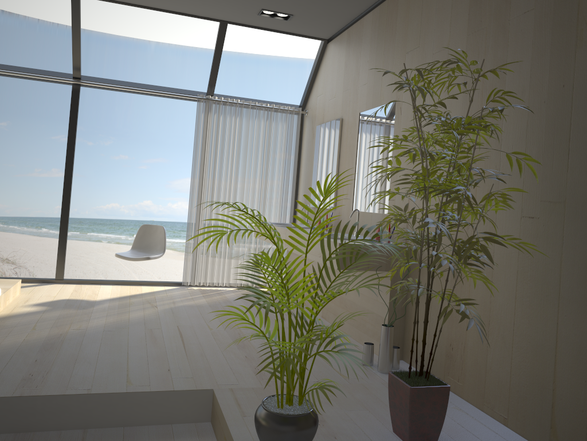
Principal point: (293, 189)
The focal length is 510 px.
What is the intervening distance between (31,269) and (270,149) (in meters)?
11.3

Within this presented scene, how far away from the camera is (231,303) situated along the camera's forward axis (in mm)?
4880

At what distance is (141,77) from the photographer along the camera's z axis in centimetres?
1529

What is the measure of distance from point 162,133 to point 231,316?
1193cm

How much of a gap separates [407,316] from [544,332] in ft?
3.93

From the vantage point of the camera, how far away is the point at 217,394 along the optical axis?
2.62 meters

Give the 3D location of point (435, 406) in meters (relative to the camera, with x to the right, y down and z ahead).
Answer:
(0.62, 0.94, 2.22)

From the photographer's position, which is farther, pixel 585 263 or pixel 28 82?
pixel 28 82

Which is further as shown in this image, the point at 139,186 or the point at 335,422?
the point at 139,186

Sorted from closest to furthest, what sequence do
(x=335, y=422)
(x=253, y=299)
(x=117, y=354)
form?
(x=335, y=422) < (x=117, y=354) < (x=253, y=299)

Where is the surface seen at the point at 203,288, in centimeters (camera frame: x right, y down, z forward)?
(-99, 107, 554)

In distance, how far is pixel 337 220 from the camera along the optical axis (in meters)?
4.75

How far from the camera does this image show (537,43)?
8.22ft

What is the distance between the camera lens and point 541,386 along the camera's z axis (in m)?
2.32

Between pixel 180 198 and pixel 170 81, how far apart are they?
360cm

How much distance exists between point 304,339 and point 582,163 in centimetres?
141

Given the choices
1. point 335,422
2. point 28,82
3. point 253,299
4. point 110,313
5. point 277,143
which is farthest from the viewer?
point 28,82

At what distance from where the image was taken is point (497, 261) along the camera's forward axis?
266 centimetres

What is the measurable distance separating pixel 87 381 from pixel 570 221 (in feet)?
8.16

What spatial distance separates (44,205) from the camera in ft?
47.0

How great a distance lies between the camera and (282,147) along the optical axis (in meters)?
5.84

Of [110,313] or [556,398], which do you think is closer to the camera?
[556,398]

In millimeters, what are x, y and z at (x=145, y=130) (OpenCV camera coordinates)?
(-4474, -1807, 15320)
